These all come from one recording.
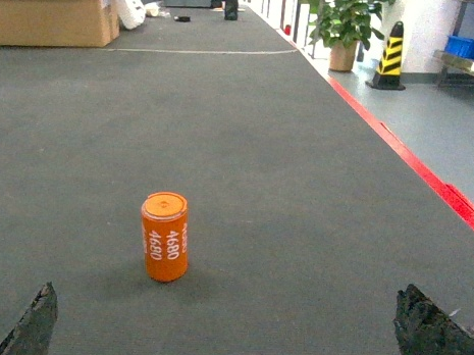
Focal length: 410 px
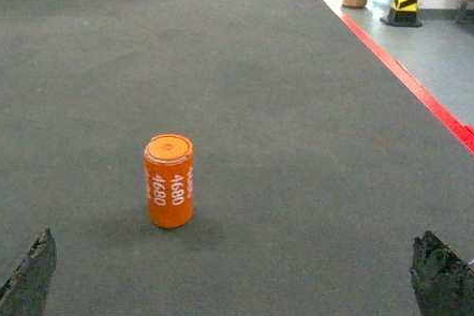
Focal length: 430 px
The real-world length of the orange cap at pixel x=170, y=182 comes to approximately 0.09 meters.
